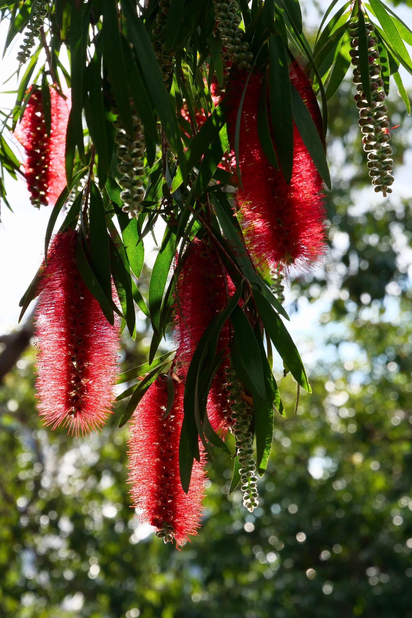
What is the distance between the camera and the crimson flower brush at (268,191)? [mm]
About 555 mm
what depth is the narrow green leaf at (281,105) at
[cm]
About 54.9 cm
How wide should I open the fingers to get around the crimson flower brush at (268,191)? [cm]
About 4.9 cm
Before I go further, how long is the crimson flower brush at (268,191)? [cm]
About 11.7 cm
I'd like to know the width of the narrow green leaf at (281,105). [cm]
About 1.2 cm
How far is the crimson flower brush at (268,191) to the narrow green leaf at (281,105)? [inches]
About 1.9 in
